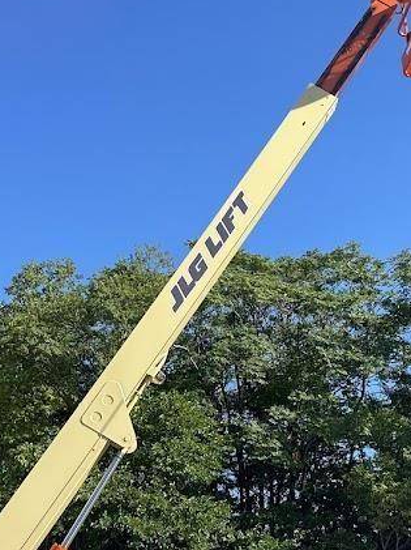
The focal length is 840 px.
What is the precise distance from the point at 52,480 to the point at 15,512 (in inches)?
14.1

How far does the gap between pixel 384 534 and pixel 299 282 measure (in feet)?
18.1

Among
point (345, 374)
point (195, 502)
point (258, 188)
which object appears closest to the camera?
point (258, 188)

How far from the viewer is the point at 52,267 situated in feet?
57.1

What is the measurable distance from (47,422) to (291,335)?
4.96m

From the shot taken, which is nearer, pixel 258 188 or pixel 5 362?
pixel 258 188

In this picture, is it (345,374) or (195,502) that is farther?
(345,374)

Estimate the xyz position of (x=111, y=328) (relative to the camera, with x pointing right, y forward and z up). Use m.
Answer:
(-1.66, 15.13, -0.97)

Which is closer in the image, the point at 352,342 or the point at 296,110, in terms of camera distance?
the point at 296,110

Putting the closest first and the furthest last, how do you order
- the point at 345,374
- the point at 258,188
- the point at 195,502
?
1. the point at 258,188
2. the point at 195,502
3. the point at 345,374

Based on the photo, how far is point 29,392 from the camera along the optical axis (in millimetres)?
15374

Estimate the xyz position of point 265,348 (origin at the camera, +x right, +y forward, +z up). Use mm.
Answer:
(1141, 15915, -1399)

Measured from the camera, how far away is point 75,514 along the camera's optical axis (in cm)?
1376

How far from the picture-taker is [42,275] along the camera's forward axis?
17370 millimetres

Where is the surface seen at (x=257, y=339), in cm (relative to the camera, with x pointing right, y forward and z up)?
(99, 1587, -122)

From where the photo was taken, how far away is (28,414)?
15194mm

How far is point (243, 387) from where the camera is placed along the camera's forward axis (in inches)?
650

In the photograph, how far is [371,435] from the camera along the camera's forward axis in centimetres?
1498

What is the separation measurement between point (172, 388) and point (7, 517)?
9.27 m

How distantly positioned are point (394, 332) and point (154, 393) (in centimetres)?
527

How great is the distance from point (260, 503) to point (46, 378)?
498 cm

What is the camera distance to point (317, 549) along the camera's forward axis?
15639 mm

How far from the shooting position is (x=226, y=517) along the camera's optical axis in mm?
14321
